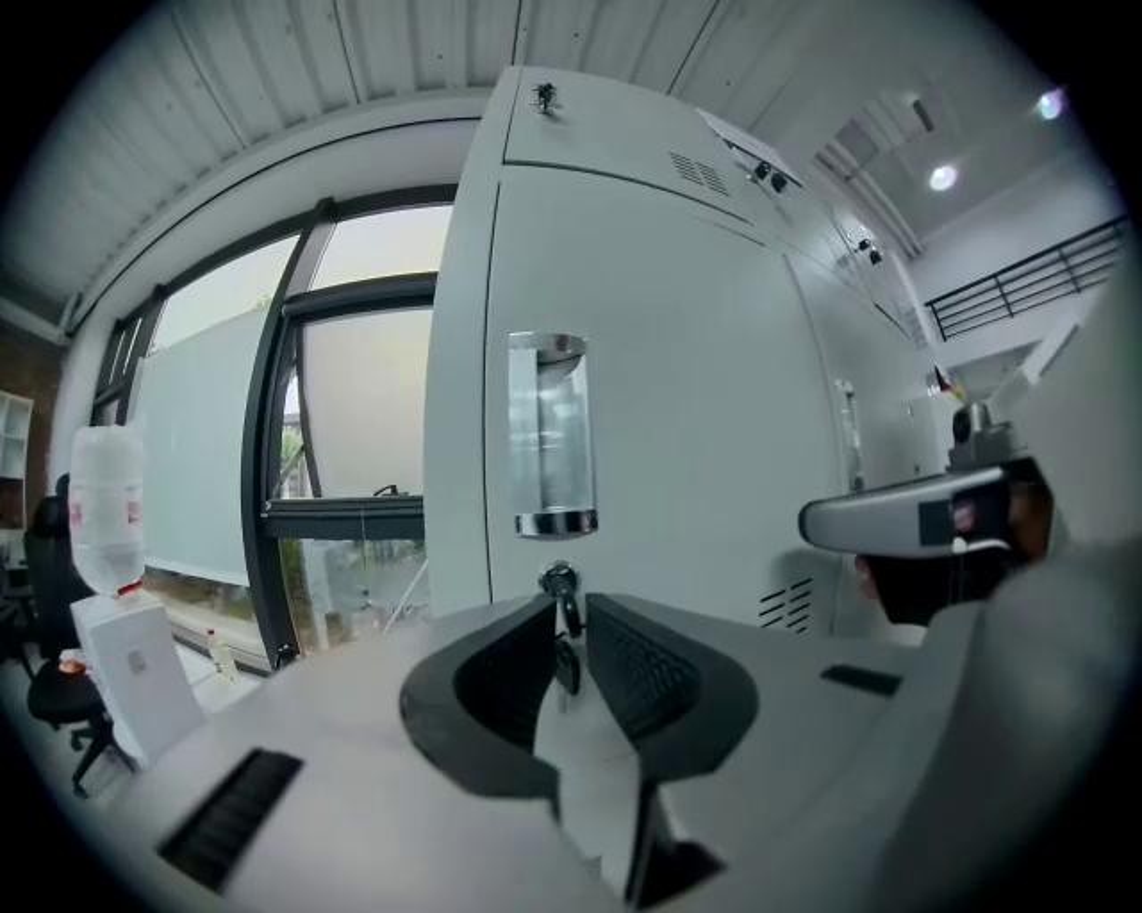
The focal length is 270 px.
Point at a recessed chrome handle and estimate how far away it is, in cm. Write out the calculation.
Position in the image: (546, 435)
Edge pixels: (544, 335), (555, 538)
Span in the image = √((555 − 544)² + (538 − 335)²) = 203 px
Physical span ≈ 10.6 cm
Depth = focal length × physical span / span in the image = 270 × 10.6 / 203 = 14.1 cm
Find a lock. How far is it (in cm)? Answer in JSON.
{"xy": [557, 580], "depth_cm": 12.3}
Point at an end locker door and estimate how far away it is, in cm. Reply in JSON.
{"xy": [678, 412], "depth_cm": 15.0}
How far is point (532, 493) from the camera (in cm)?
12.9
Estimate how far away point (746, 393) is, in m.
0.163
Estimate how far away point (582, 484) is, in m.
0.135
